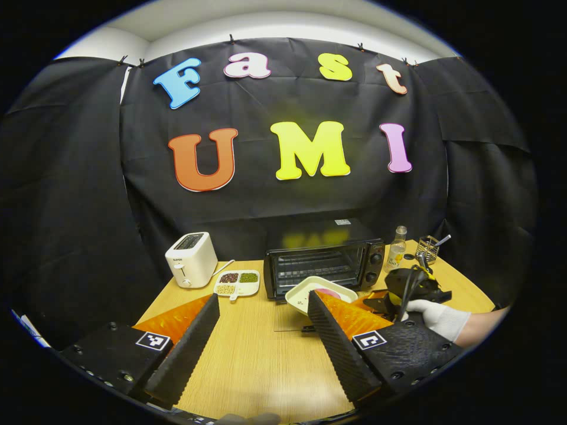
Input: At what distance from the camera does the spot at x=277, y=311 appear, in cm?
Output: 43.7 centimetres.
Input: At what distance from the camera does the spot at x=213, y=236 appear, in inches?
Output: I'd estimate 29.7 inches.
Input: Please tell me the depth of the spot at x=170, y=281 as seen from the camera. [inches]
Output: Close to 21.4 inches.
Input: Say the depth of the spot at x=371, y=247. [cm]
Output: About 43.0 centimetres from the camera.
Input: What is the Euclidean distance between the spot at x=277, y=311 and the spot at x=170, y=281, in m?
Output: About 0.402 metres, straight-line.
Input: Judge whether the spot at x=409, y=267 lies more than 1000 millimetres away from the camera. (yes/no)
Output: no
